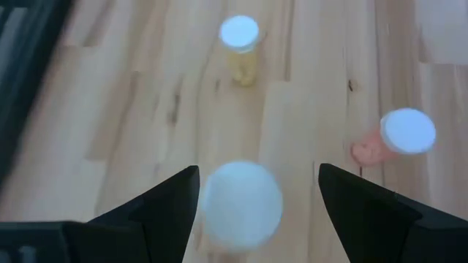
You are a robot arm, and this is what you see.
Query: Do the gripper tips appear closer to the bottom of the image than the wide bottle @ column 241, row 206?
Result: No.
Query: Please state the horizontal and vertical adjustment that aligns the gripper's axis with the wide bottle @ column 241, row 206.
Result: Left by 7 millimetres / down by 24 millimetres.
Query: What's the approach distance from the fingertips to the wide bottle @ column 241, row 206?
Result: Roughly 9 millimetres.
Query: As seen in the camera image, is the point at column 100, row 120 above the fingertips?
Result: Yes.
